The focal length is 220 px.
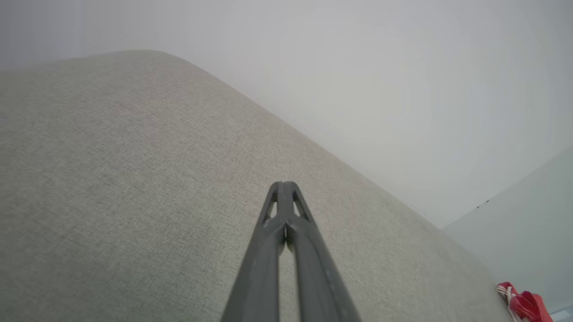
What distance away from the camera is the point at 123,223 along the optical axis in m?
0.167

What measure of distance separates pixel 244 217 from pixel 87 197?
0.425 feet

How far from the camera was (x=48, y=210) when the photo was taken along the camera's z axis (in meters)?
0.146

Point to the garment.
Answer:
(521, 306)

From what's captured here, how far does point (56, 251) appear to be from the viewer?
13.9 centimetres

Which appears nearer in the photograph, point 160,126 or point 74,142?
point 74,142

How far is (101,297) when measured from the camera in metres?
0.137

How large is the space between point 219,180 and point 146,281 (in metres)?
0.108

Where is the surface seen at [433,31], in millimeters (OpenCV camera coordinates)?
(331, -274, 472)

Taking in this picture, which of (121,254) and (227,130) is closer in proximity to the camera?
(121,254)

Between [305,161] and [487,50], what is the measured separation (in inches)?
20.06

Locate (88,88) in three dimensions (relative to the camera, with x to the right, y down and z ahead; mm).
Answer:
(-226, -75, 241)

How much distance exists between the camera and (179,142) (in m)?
0.248

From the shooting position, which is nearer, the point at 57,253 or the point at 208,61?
the point at 57,253

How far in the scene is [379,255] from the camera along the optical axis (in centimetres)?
26.7

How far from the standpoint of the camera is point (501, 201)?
0.689 meters

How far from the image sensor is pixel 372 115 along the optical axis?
0.604 metres

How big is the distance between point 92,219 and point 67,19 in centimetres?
70.2
